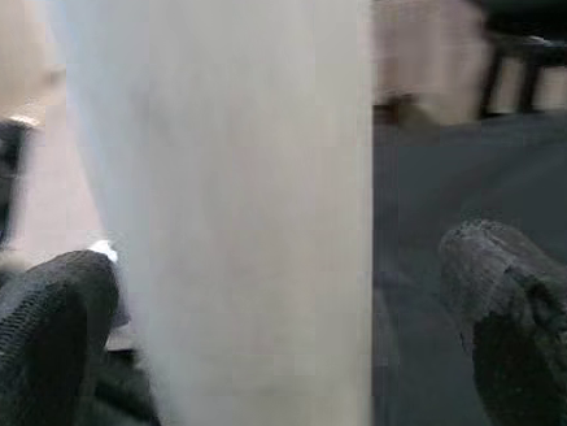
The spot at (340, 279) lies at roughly 71 mm from the camera.
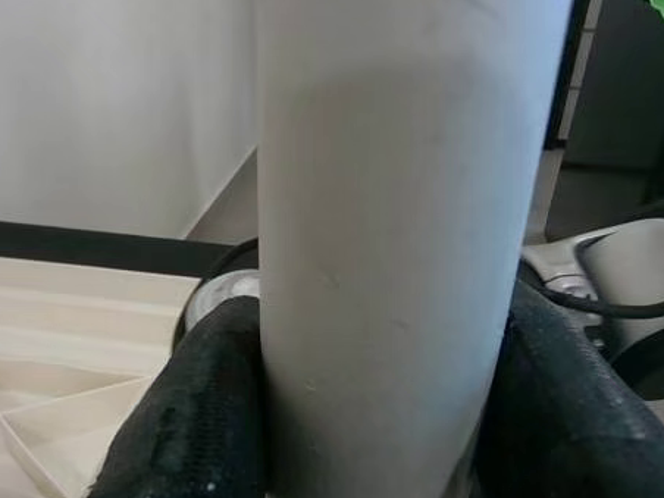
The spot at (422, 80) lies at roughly 56 mm from the camera.
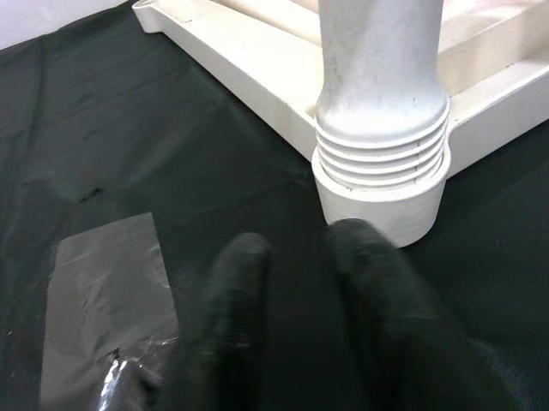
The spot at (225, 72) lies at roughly 253 mm from the camera.
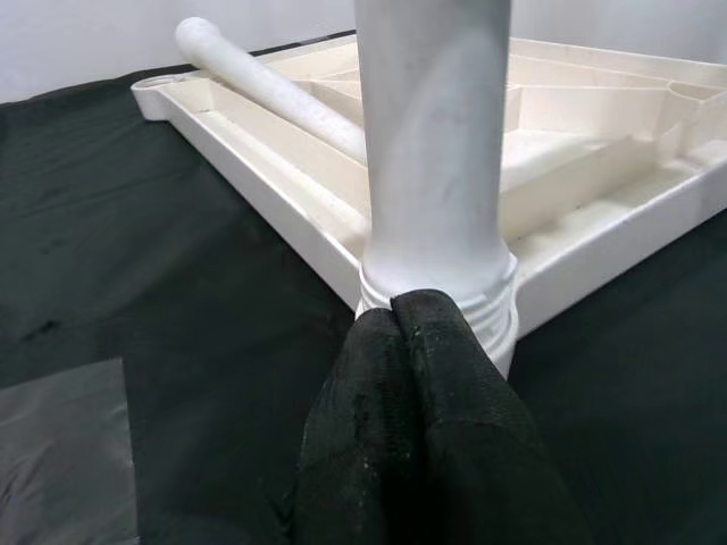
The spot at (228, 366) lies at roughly 198 mm from the camera.
